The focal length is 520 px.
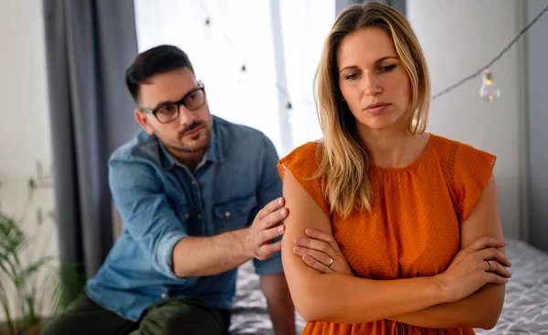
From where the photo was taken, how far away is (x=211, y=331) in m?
1.55

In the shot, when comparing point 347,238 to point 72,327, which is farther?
point 72,327

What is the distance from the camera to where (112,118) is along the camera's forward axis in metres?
2.55

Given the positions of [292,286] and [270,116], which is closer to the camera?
[292,286]

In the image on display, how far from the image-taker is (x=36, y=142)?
106 inches

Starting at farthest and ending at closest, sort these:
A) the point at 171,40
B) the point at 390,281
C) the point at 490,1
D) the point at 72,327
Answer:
the point at 171,40 > the point at 490,1 > the point at 72,327 > the point at 390,281

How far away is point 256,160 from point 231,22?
1159 mm

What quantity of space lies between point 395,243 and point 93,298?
3.82 feet

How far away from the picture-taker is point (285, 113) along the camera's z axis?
2.64 m

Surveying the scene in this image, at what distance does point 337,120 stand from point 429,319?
0.47 meters

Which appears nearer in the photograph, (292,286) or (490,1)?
(292,286)

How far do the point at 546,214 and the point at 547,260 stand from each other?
0.21m

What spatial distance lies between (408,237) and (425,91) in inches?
12.6

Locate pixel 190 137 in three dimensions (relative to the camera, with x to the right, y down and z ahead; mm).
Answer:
(-264, -94, 1640)

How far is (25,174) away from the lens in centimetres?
270

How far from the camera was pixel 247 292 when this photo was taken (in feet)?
6.81

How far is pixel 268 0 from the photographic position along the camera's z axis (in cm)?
257

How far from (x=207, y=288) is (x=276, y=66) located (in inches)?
50.4

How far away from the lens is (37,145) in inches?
106

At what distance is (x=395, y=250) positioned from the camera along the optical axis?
3.59 feet

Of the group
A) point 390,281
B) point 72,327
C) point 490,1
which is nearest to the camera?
point 390,281

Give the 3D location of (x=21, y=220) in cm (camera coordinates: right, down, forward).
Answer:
(-132, 27, 271)

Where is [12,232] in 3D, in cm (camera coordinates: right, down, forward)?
(-130, 33, 259)
